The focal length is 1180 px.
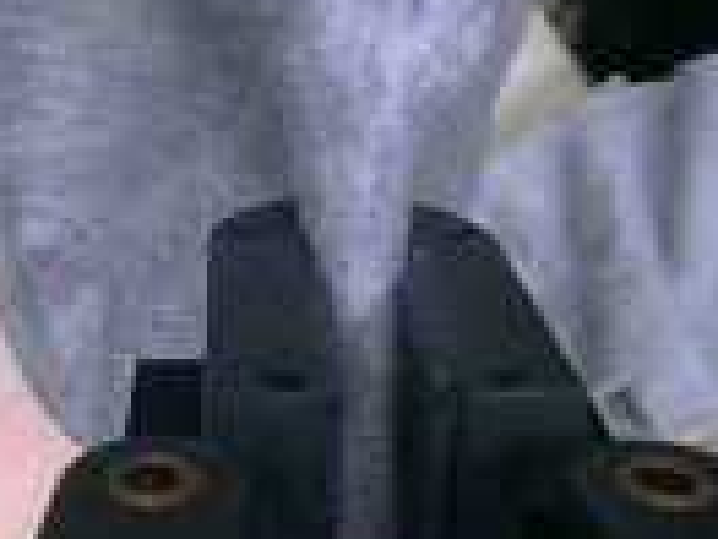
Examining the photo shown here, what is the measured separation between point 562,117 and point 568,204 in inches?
0.76

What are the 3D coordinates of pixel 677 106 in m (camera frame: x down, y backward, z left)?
(-0.035, -0.259, -0.067)

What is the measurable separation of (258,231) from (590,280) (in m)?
0.16

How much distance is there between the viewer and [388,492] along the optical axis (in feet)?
0.34

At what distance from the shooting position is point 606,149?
26.4 centimetres

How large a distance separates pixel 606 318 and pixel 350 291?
6.55 inches

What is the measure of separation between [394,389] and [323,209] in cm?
1.7

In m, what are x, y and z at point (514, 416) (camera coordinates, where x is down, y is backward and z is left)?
(0.010, -0.083, -0.011)

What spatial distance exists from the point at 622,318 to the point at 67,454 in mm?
145

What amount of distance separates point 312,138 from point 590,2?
209 millimetres

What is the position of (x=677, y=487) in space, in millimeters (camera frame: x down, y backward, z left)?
(14, -80, -21)

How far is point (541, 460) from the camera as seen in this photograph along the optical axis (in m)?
0.08

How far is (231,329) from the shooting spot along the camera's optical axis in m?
0.09

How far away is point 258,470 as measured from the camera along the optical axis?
8.5 centimetres

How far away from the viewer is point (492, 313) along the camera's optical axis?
0.313 ft

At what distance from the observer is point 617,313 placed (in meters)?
0.26

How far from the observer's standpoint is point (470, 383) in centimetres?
8.4

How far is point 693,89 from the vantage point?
25.5cm
